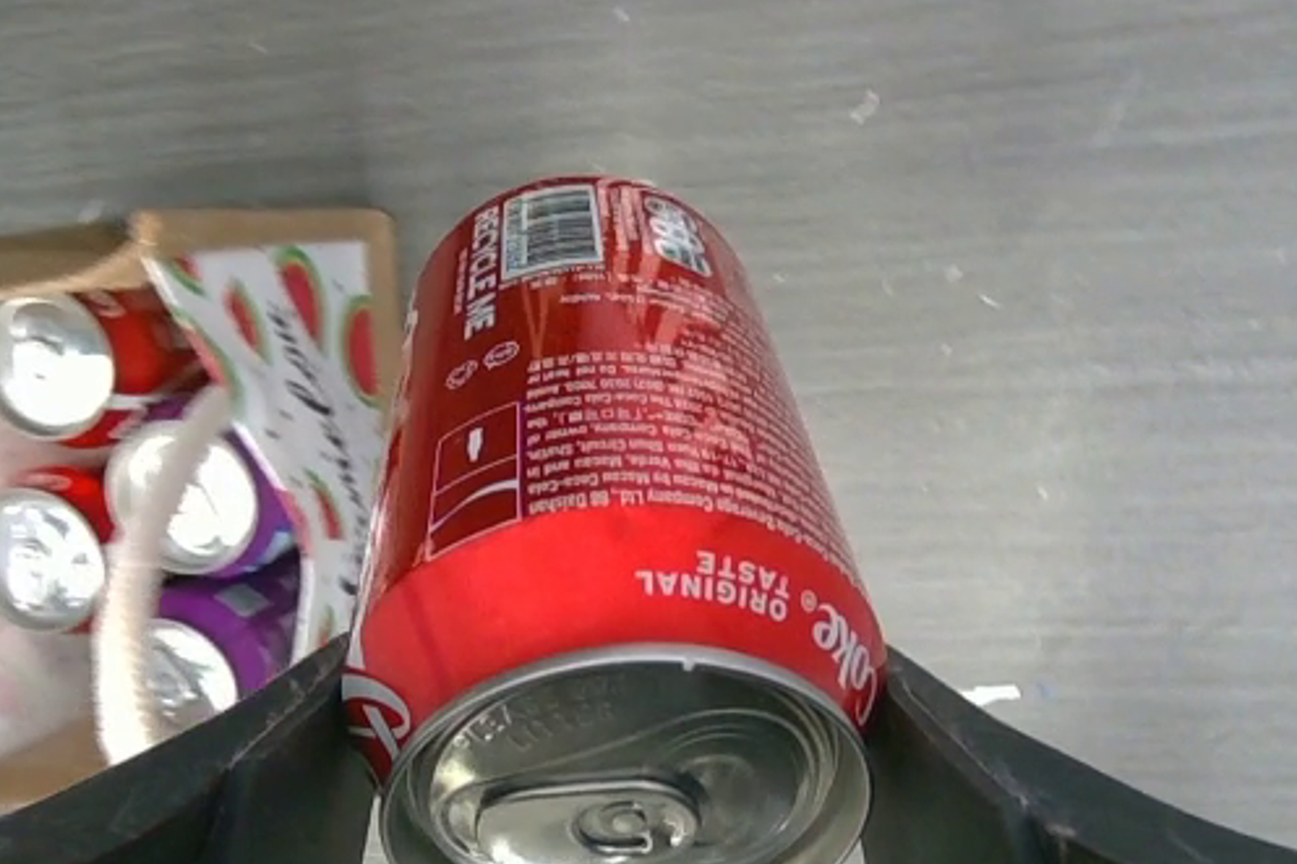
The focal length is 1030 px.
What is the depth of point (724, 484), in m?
0.11
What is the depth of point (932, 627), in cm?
43.9
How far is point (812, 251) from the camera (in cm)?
41.0
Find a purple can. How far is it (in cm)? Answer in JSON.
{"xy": [233, 528], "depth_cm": 35.5}
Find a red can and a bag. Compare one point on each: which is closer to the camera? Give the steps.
Red can: at (609, 690), depth: about 10.3 cm
Bag: at (285, 298), depth: about 36.9 cm
Depths: 10.3 < 36.9
Closer to the camera: red can
